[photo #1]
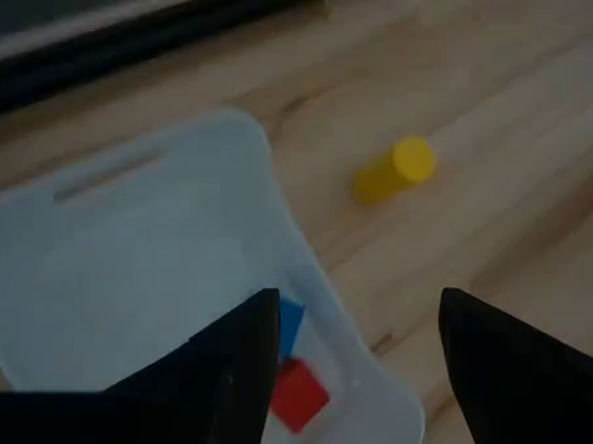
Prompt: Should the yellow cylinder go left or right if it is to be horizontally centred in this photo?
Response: left

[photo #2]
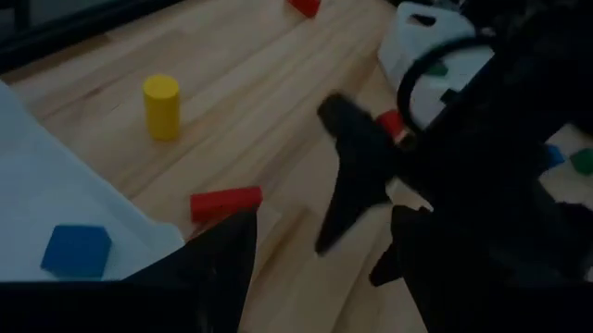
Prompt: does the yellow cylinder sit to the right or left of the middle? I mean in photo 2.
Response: left

